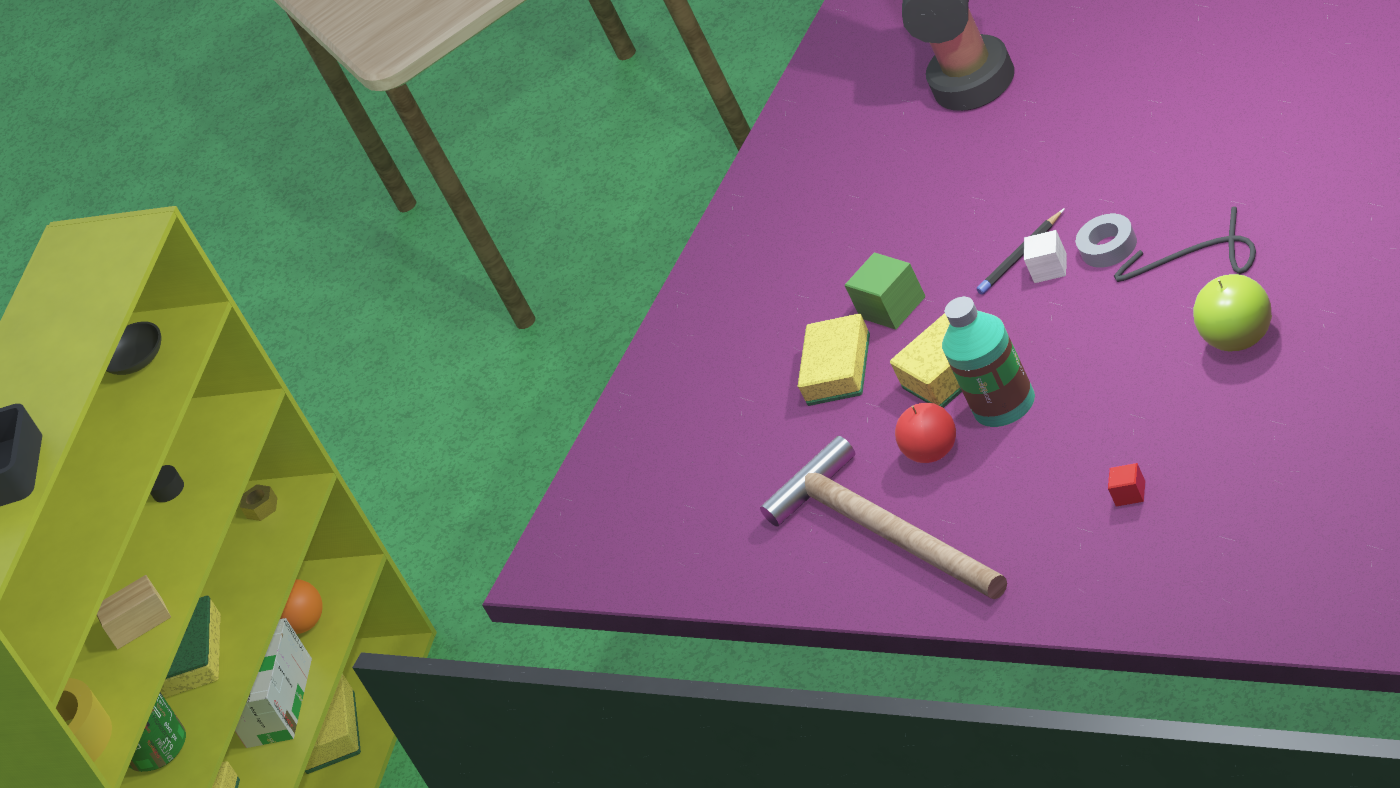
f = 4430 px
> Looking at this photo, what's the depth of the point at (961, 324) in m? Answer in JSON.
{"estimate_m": 4.35}
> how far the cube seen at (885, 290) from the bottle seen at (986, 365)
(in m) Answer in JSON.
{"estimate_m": 0.23}
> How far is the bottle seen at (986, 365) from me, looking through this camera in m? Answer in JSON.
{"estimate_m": 4.37}
